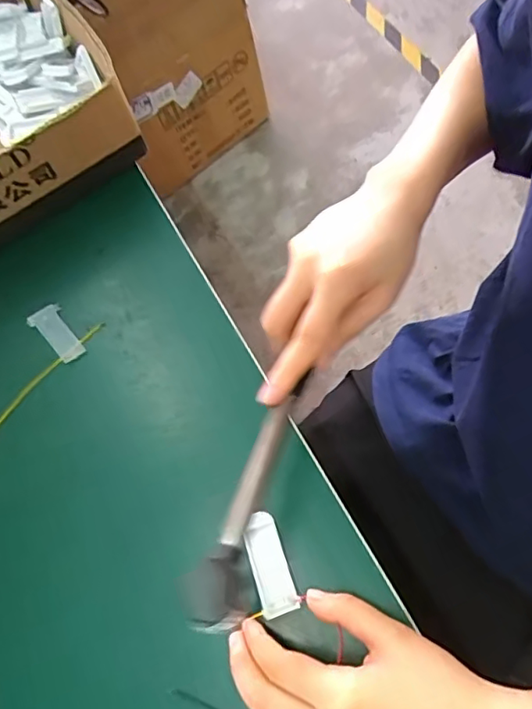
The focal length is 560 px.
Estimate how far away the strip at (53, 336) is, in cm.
39.2
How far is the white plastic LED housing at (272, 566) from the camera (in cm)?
32.4
